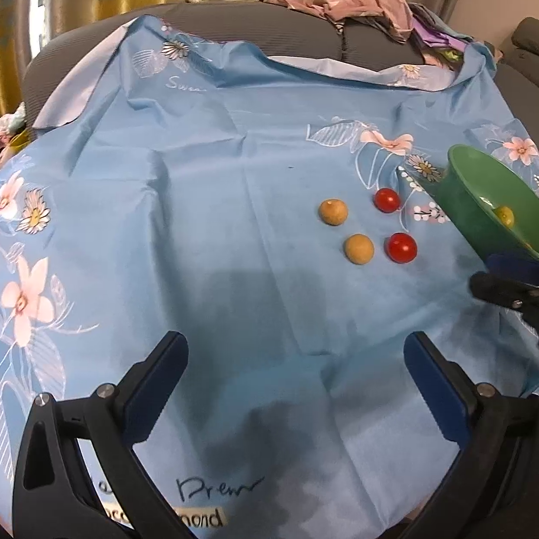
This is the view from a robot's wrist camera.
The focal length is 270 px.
In reality, one of the fruits is 31 millimeters wide.
Relative to the camera, the fruits sit at a depth of 233 millimeters.
